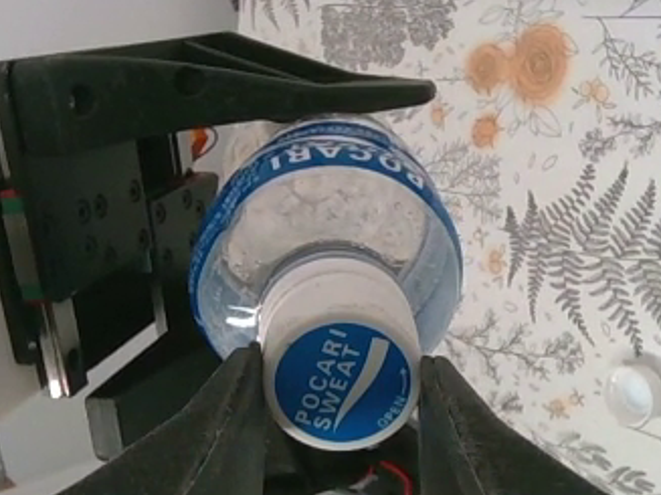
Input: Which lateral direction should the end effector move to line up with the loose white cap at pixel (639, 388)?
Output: right
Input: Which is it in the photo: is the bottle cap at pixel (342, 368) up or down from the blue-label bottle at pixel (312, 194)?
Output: down
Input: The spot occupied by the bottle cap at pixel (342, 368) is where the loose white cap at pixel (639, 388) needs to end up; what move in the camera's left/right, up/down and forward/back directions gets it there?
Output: left by 15.1 cm, up by 4.7 cm, back by 27.6 cm
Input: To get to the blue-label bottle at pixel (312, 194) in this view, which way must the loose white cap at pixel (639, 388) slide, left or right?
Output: left
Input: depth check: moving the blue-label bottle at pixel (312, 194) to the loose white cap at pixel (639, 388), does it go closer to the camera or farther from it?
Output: farther
